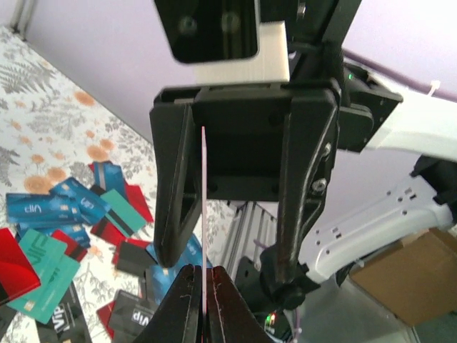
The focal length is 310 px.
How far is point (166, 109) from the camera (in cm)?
15.3
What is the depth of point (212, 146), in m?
0.18
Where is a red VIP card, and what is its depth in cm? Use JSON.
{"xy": [4, 274], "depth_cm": 35.2}
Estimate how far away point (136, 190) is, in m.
0.58
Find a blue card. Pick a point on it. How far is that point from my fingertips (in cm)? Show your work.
Where the fingertips would meet: pixel (204, 282), depth: about 9.5 cm
Blue card: pixel (95, 207), depth: about 49.8 cm
Forward = object depth - fingertip depth = 49.8 - 9.5 = 40.3 cm
Right of the fingertips: about -16.8 cm
Down from the fingertips: about 2.5 cm
Straight-line distance = sqrt(forward^2 + right^2 + down^2) = sqrt(40.3^2 + (-16.8)^2 + 2.5^2) = 43.7 cm
